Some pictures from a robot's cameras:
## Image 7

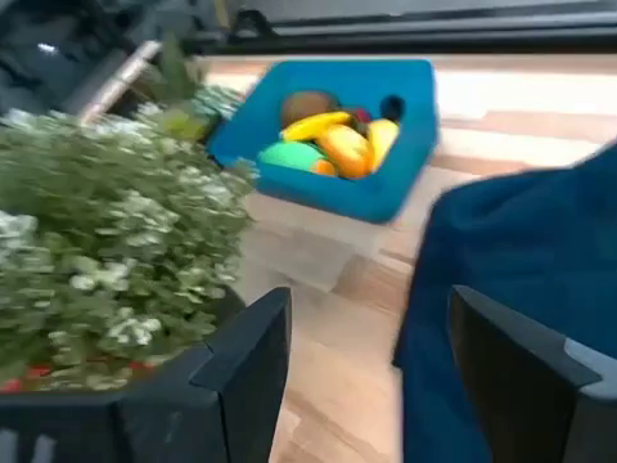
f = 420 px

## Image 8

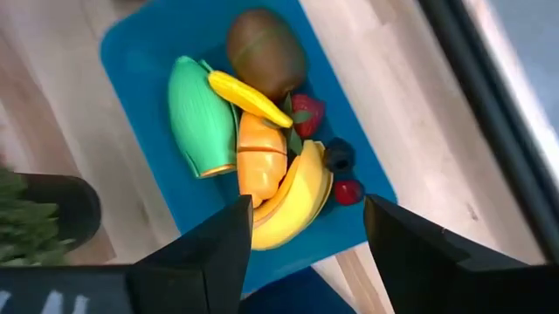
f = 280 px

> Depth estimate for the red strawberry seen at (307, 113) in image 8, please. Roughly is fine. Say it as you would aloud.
twenty centimetres
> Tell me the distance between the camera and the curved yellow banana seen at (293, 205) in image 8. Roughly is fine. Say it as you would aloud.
twenty centimetres
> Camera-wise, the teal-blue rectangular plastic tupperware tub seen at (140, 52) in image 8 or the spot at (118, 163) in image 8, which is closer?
the teal-blue rectangular plastic tupperware tub seen at (140, 52) in image 8
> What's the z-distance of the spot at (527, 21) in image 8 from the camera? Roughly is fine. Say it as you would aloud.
twenty-one centimetres
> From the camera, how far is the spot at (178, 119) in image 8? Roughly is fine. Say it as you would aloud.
twenty centimetres
